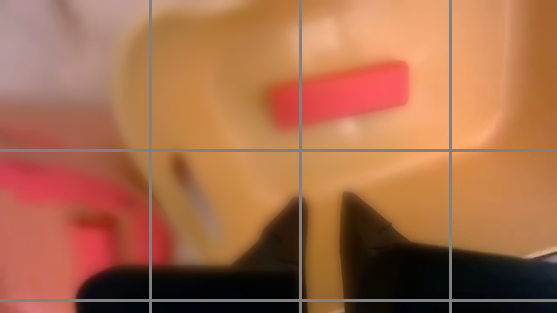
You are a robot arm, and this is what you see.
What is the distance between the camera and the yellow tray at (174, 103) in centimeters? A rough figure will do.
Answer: 16 centimetres
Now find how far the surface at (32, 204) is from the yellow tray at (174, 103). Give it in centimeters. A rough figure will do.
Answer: 12 centimetres
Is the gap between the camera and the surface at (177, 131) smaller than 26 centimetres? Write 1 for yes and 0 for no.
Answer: 1
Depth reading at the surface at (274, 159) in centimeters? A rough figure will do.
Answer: 19 centimetres
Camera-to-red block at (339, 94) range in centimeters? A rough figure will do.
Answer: 16 centimetres
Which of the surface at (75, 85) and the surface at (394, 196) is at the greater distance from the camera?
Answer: the surface at (394, 196)
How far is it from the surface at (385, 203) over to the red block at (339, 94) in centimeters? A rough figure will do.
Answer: 8 centimetres
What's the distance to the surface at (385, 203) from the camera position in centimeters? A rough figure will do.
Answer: 19 centimetres
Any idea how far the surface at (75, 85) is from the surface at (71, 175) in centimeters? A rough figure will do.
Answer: 6 centimetres
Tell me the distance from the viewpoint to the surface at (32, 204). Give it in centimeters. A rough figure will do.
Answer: 18 centimetres
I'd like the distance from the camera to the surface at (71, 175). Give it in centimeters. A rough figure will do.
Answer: 17 centimetres
